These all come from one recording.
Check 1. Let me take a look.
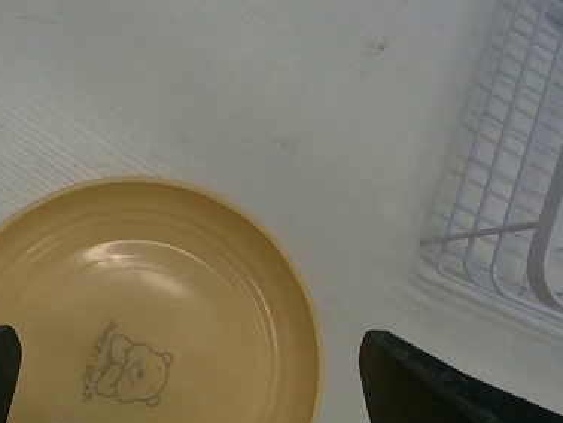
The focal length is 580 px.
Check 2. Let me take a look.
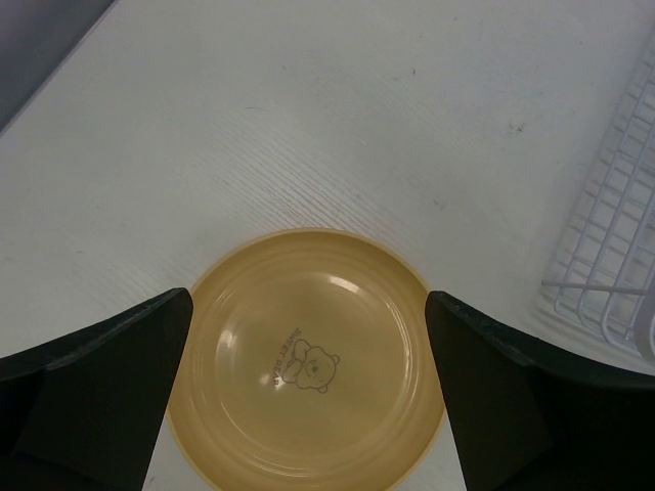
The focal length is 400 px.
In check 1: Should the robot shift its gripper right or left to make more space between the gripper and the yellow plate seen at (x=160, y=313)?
Right.

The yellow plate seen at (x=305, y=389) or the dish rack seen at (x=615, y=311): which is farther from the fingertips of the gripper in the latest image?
The dish rack.

